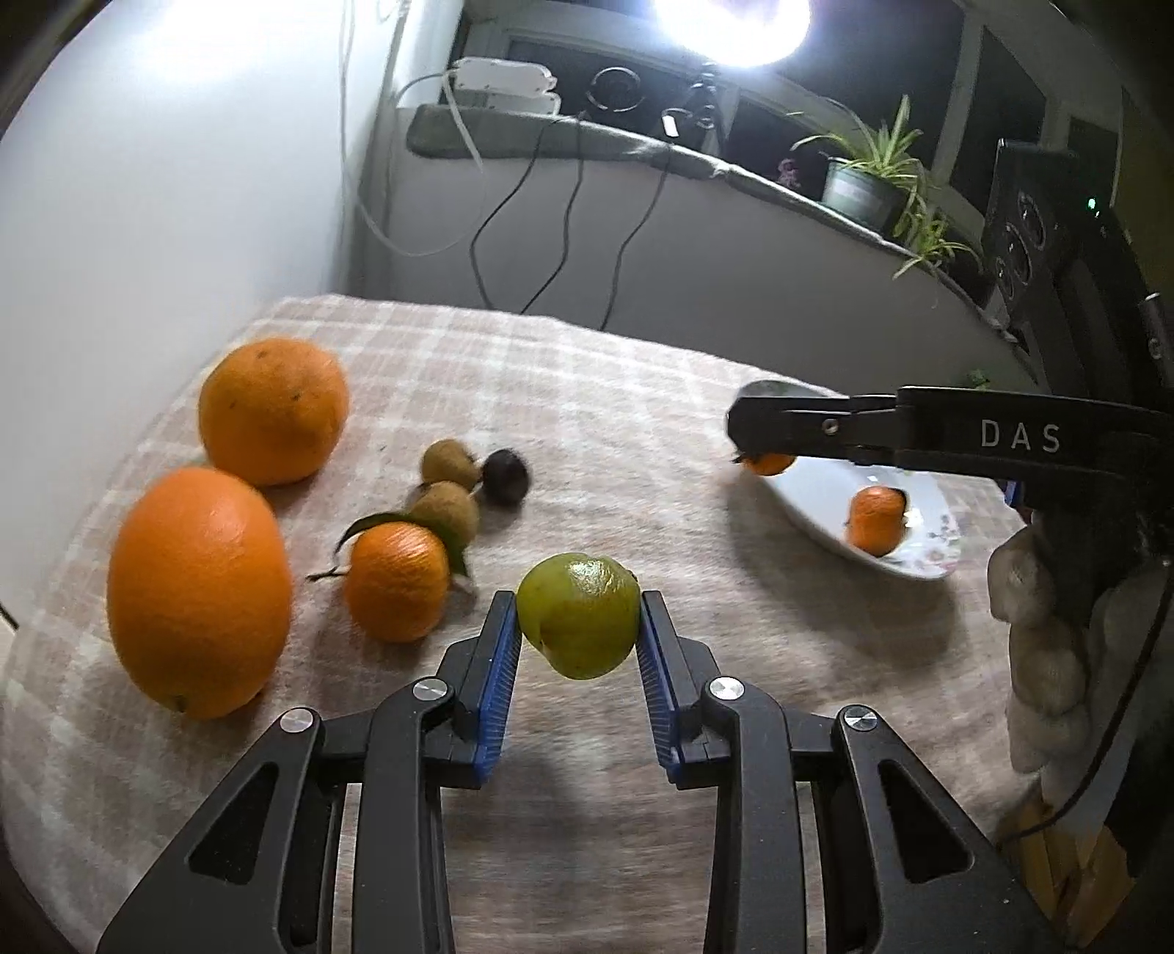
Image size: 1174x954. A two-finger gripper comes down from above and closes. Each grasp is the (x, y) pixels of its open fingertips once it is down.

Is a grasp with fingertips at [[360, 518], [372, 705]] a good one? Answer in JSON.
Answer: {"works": true}

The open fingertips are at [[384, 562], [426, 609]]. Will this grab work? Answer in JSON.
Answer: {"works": false, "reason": "too_narrow"}

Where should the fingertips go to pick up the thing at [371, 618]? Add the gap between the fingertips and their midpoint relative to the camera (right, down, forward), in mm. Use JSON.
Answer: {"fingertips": [[319, 605], [478, 582]], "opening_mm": 57, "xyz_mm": [-60, 36, 140]}

